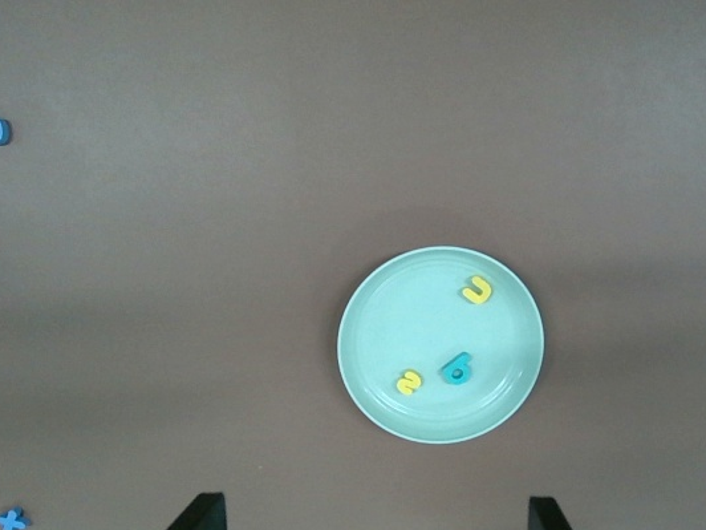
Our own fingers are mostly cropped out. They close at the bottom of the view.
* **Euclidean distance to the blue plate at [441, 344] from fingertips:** 353 mm
